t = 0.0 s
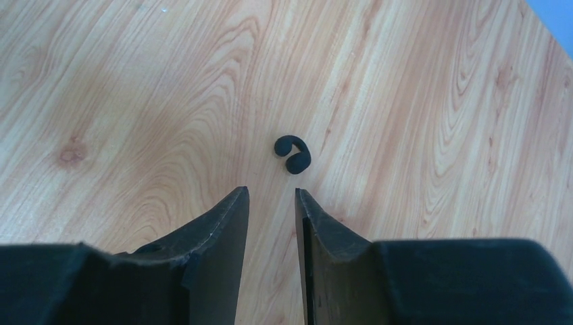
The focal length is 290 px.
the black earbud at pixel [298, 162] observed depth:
201 millimetres
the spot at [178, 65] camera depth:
171 millimetres
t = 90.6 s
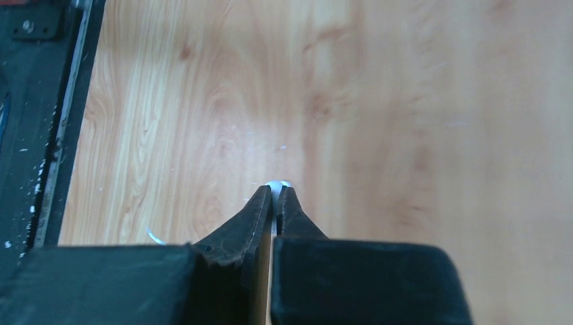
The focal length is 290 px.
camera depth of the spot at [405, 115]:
297 millimetres
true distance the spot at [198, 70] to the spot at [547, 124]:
365 millimetres
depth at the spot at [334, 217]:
285 millimetres
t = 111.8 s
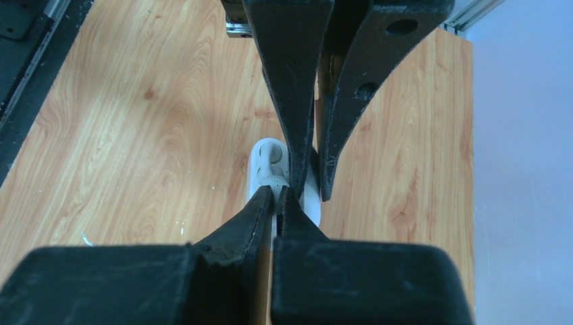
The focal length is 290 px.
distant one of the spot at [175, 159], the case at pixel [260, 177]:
The spot at [175, 159]
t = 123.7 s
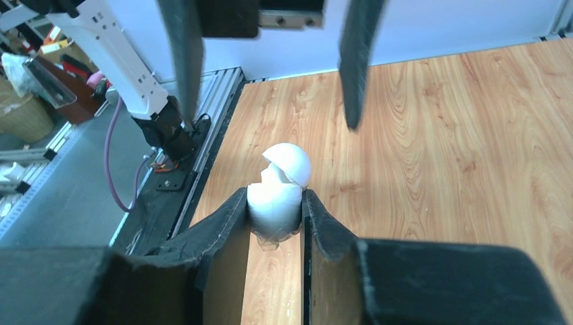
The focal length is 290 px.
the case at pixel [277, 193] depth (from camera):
116 millimetres
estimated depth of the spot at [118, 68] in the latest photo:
450 millimetres
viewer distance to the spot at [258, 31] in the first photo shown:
193 millimetres
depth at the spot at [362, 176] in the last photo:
486 millimetres
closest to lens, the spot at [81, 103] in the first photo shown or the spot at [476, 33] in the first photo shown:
The spot at [81, 103] in the first photo shown
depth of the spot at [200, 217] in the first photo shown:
101 millimetres
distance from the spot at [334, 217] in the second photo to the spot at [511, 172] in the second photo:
175 millimetres
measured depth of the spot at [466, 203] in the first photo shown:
286 millimetres
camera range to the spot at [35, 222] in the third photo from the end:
319 millimetres
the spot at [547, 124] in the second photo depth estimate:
280 millimetres
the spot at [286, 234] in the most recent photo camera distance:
120 millimetres
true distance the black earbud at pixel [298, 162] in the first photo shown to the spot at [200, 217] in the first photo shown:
109 millimetres
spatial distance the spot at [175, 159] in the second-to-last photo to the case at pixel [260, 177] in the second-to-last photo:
281 millimetres
